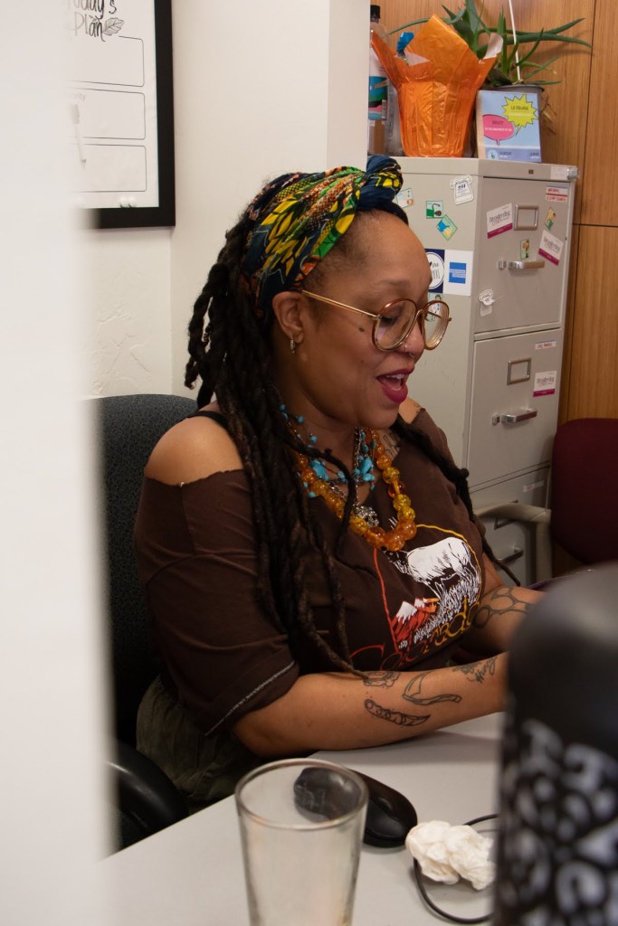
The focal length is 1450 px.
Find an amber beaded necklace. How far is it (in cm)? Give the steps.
Position in the image: (356, 514)
Edge pixels: (295, 451), (413, 534)
Apparent span = √((413 − 295)² + (534 − 451)²) = 144 px
True span ≈ 16.3 cm
Distance from the camera = focal length × true span / apparent span = 1450 × 16.3 / 144 = 164.1 cm
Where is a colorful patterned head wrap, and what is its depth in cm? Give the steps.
Position in the image: (309, 223)
Edge pixels: (243, 277), (390, 158)
Apparent span = √((390 − 243)² + (277 − 158)²) = 189 px
True span ≈ 20.6 cm
Distance from the camera = focal length × true span / apparent span = 1450 × 20.6 / 189 = 158.0 cm
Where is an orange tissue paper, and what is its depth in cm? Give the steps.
Position in the image: (434, 88)
Edge pixels: (431, 17), (438, 156)
Apparent span = √((438 − 431)² + (156 − 17)²) = 139 px
True span ≈ 24.8 cm
Distance from the camera = focal length × true span / apparent span = 1450 × 24.8 / 139 = 258.7 cm
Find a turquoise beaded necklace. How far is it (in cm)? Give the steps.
Position in the image: (318, 464)
Edge pixels: (280, 411), (375, 476)
Apparent span = √((375 − 280)² + (476 − 411)²) = 115 px
True span ≈ 13.2 cm
Distance from the camera = focal length × true span / apparent span = 1450 × 13.2 / 115 = 166.4 cm
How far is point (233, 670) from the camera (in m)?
1.474
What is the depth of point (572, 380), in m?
2.989
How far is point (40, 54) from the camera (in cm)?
68.4
